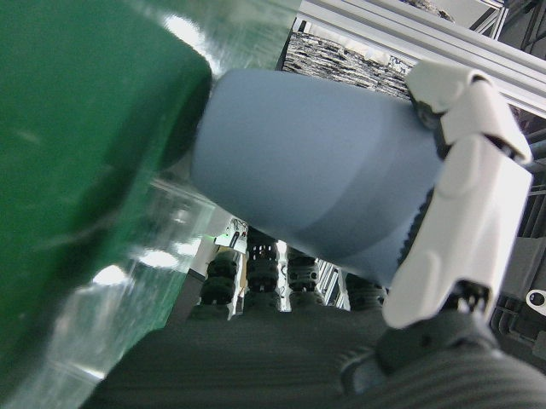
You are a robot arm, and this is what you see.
Prompt: Range to the cup near (316, 169)? A rough figure will do.
Response: 198 mm

Prompt: So how far is pixel (412, 217) from pixel (86, 189)? A rough figure will do.
Response: 149 mm

